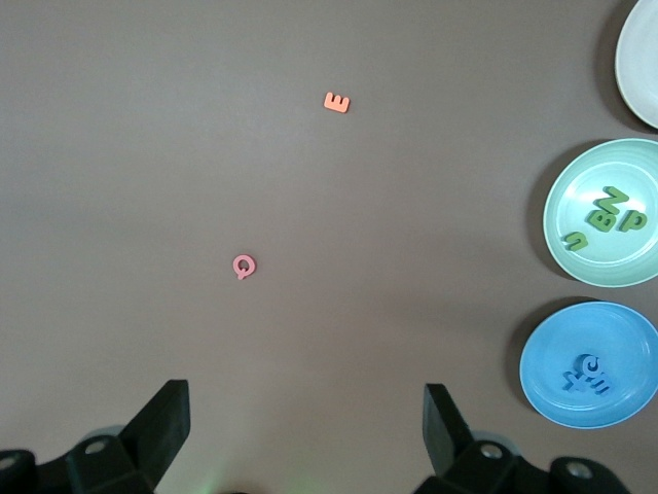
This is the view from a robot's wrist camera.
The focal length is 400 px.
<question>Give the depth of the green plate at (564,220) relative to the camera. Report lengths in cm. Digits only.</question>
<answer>54.8</answer>
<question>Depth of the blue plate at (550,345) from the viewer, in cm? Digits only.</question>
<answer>58.1</answer>
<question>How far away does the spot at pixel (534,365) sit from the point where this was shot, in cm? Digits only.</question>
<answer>58.6</answer>
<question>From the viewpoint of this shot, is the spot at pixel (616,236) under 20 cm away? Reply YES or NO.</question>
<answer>NO</answer>
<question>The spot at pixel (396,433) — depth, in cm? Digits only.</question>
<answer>63.7</answer>
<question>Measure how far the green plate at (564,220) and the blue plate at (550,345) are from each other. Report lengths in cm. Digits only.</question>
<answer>18.3</answer>
